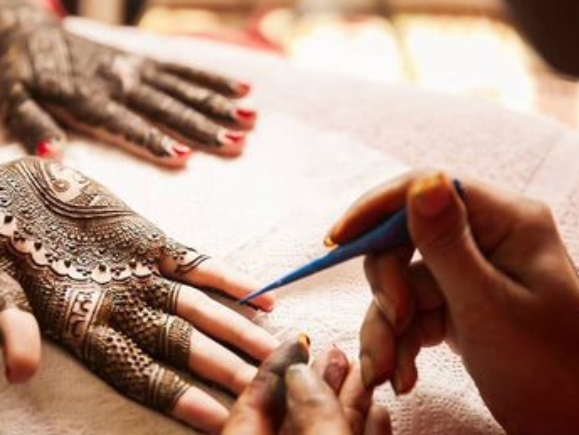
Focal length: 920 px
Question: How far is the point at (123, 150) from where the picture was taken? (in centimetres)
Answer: 54.3 centimeters

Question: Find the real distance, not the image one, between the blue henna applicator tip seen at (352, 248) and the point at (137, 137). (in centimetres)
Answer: 19.0 centimeters

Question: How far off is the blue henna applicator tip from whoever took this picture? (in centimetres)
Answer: 38.6 centimeters

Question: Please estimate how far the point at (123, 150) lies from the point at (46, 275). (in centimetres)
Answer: 14.0 centimeters

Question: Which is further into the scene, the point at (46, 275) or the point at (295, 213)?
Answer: the point at (295, 213)

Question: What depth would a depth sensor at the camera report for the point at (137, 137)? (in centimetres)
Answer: 53.4 centimeters

